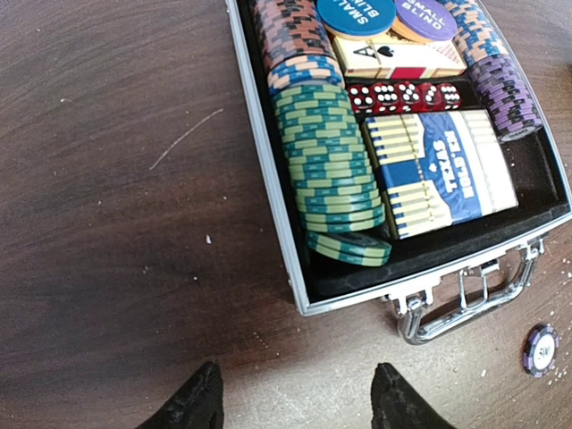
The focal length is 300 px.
i need the depth for the spot at [500, 273]
[A] 16.9 inches
[B] 10.6 inches
[C] 4.2 inches
[D] 6.7 inches
Answer:
[D]
In this picture, how far from the camera is the card box at pixel [443, 170]?
[A] 3.7 inches
[B] 2.4 inches
[C] 5.8 inches
Answer:
[C]
What is the distance between the camera and the case at pixel [268, 180]?
[A] 5.1 inches
[B] 8.6 inches
Answer:
[A]
Can you tell how far the dice at pixel [404, 96] is from the camera?
[A] 11.9 inches
[B] 3.3 inches
[C] 6.3 inches
Answer:
[C]
Which one's further back, the spot at [307, 197] or the spot at [401, 138]?
[A] the spot at [401, 138]
[B] the spot at [307, 197]
Answer:
[A]
